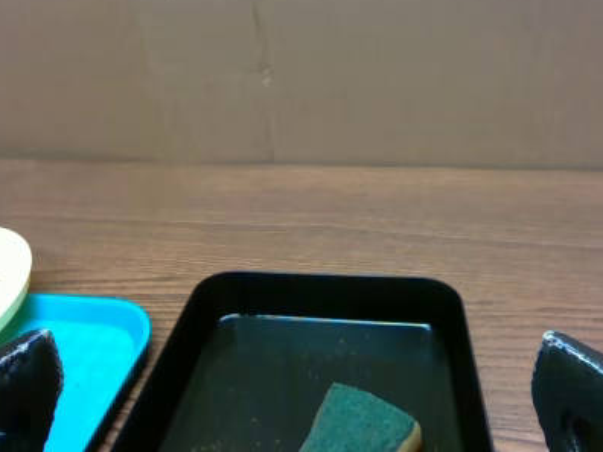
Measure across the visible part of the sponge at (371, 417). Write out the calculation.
True size ≈ 5.1 cm
Opposite edges: (315, 417), (413, 417)
Size in pixels = 413 − 315 = 98 px
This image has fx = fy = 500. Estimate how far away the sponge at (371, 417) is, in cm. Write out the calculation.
Depth = focal length × true size ÷ size in pixels = 500 × 5.1 ÷ 98 = 26.0 cm
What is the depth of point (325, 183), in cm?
59.8
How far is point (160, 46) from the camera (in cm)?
61.1
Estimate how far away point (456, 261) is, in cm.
43.6
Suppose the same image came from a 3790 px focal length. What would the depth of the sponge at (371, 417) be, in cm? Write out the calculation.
Depth = focal length × true size ÷ size in pixels = 3790 × 5.1 ÷ 98 = 197.2 cm
